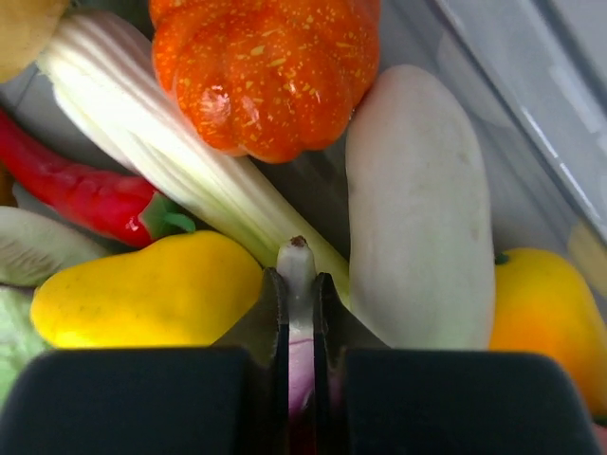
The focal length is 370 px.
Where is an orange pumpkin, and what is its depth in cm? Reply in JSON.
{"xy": [266, 66], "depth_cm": 10.6}
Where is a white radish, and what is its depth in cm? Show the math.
Pixel: (417, 209)
Edges: (348, 210), (490, 206)
Size in the image = sqrt((490 - 348)^2 + (210 - 206)^2) = 142 px
Physical size ≈ 5.2 cm
Distance from the camera = focal length * physical size / size in the image = 370 * 5.2 / 142 = 13.5 cm
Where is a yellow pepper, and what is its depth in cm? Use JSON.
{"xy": [142, 294], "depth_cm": 13.2}
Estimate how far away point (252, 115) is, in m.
0.111
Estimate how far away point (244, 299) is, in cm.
14.0
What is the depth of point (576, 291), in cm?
14.6
